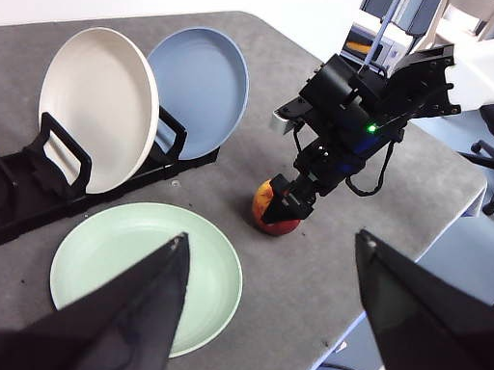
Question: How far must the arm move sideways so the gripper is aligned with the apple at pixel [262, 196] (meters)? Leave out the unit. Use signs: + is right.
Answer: -0.014

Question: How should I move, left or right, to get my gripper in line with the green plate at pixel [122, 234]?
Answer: left

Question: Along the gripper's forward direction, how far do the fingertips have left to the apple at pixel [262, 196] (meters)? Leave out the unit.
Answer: 0.410

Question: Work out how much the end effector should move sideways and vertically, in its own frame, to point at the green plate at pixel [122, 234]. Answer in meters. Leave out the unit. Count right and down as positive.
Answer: [-0.182, 0.200]

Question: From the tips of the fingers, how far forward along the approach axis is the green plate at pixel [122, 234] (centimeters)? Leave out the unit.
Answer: 34.7

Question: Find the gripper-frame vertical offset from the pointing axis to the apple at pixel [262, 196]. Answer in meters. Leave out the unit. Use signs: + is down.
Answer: 0.179

